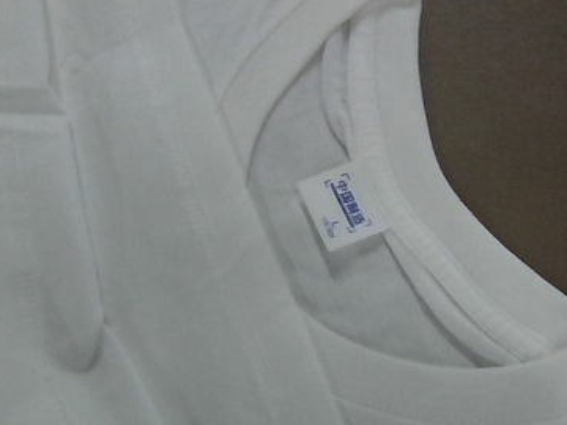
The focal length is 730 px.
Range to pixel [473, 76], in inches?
10.9 inches
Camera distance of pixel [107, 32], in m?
0.317 metres
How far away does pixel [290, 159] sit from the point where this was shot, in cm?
27.9 centimetres
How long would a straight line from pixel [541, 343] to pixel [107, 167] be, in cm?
17.7 centimetres
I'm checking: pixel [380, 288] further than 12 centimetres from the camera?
yes
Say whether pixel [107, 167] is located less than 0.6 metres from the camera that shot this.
yes
